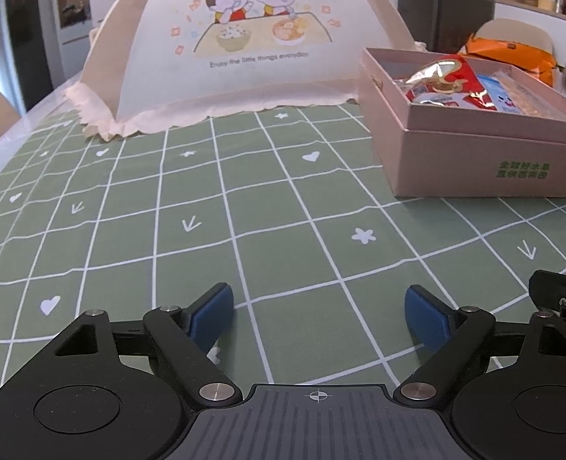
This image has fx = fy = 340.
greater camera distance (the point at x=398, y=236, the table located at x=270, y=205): the table located at x=270, y=205
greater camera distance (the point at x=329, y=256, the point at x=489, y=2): the point at x=489, y=2
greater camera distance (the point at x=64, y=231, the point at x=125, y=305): the point at x=64, y=231
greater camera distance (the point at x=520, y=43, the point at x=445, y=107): the point at x=520, y=43
